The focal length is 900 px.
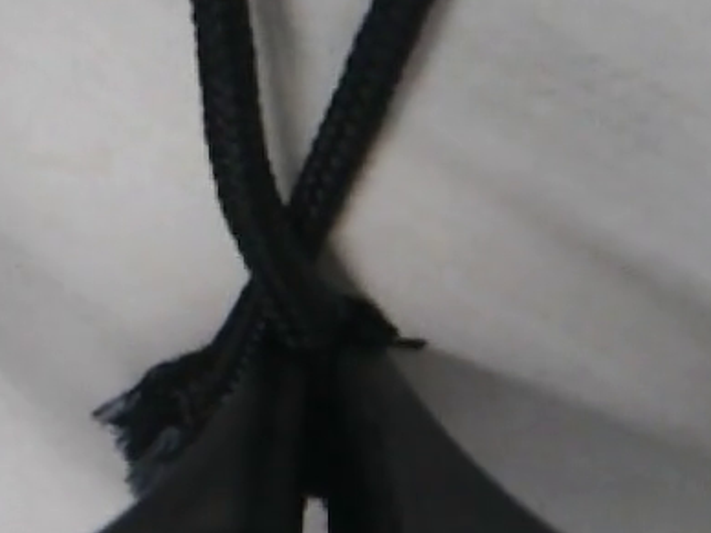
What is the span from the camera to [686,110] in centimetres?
10.1

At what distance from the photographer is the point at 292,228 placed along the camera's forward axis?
11.5 centimetres

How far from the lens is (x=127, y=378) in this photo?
140mm

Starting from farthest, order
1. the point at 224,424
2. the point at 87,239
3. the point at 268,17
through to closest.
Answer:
the point at 87,239 → the point at 268,17 → the point at 224,424

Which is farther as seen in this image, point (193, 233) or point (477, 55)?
point (193, 233)

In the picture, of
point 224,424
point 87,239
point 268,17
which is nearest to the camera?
point 224,424

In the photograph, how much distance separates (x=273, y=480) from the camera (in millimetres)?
84

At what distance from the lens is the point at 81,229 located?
0.440 feet

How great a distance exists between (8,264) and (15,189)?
1.3 cm

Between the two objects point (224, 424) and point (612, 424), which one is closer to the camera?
point (224, 424)

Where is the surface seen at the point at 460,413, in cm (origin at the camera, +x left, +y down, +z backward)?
(-1.4, 1.9, -12.3)

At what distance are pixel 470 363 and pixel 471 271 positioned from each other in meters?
0.013

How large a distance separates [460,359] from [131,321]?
0.166 feet

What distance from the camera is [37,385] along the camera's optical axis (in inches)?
5.79

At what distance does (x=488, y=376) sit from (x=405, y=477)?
38mm

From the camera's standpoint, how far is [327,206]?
0.376ft

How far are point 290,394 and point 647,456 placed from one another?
1.83 inches

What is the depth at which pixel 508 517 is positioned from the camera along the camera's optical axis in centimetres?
7.8

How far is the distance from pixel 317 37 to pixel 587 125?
3.4 cm

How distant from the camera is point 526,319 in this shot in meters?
0.116

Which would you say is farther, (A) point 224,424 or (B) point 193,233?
(B) point 193,233

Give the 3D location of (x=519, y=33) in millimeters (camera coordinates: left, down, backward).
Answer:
(-19, -27, -104)

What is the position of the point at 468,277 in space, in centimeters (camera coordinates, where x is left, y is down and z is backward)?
(-1.4, 0.1, -11.6)
